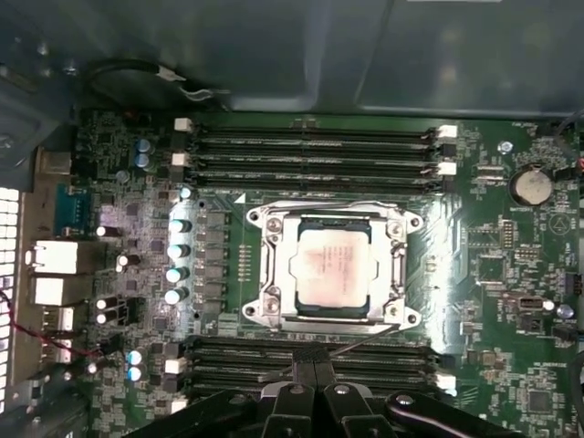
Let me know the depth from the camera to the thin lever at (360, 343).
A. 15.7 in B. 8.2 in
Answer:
B
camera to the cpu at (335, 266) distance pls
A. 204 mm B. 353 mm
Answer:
A
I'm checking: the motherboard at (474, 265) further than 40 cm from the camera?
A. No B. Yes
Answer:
A
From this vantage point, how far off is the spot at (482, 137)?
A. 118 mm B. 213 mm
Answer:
B
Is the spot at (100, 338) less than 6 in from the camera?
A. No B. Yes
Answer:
A
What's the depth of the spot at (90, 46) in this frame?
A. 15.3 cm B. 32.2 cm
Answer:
A
